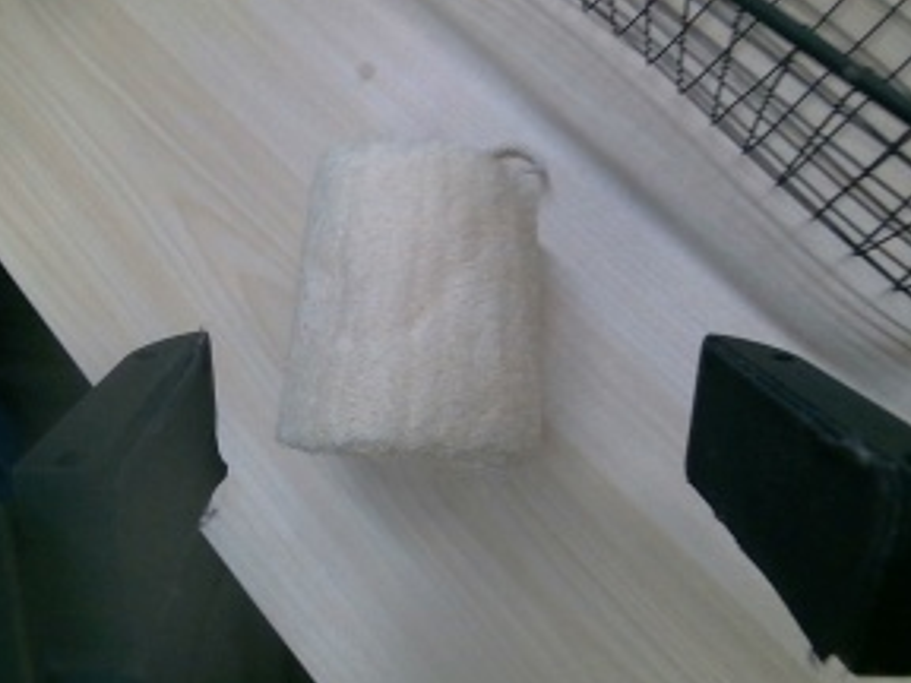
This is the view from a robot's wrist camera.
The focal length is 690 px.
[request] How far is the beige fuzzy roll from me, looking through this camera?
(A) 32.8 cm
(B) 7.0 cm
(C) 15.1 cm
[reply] (C) 15.1 cm
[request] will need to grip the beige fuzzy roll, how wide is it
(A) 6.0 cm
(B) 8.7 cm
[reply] (A) 6.0 cm
